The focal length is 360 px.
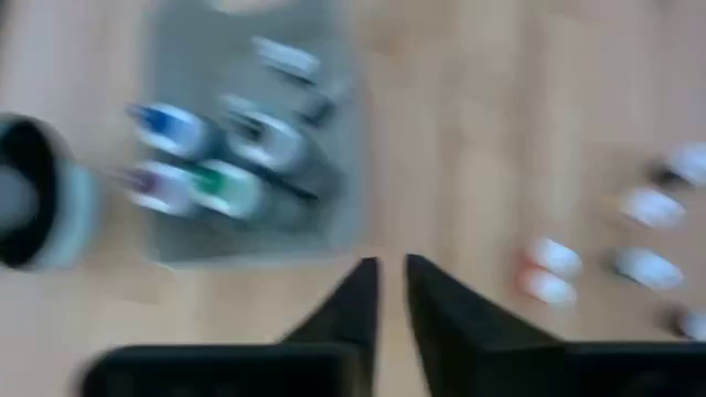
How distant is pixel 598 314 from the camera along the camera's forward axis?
0.241 metres

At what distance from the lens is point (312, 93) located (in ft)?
0.956

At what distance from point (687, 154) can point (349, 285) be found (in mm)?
286

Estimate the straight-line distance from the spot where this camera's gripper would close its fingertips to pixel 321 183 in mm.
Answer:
139

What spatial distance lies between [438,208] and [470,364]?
0.713ft

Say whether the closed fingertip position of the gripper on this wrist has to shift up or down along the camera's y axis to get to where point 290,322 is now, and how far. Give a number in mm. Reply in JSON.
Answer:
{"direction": "down", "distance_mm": 76}

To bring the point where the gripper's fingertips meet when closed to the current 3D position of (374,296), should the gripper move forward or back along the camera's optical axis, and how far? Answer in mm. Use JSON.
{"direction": "back", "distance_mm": 31}

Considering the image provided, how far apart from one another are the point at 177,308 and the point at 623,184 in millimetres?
361

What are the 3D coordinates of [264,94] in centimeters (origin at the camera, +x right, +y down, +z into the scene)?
(-8.0, -9.5, 31.1)

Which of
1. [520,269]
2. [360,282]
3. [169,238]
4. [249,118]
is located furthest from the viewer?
[520,269]

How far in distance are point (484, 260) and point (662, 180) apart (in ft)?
0.436

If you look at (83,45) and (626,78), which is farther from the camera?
(83,45)

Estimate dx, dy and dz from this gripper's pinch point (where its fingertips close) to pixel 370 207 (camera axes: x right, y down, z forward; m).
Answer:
(0.001, -0.015, 0.173)

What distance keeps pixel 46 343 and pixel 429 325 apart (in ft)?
1.301

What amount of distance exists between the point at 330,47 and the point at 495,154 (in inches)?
6.39

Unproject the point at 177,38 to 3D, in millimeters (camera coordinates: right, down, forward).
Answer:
(-134, -124, 266)

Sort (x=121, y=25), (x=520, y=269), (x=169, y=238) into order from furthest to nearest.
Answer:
(x=121, y=25), (x=520, y=269), (x=169, y=238)

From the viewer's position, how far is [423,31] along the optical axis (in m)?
0.295

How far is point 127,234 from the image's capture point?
324mm

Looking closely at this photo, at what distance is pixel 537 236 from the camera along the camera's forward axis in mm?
256

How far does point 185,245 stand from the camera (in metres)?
0.234

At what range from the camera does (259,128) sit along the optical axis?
19.8cm

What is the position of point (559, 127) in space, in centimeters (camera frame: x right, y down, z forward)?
(15.1, -5.6, 26.3)

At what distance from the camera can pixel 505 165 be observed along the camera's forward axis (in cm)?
26.7

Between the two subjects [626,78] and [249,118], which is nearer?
[249,118]

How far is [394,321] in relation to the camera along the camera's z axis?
0.267 m
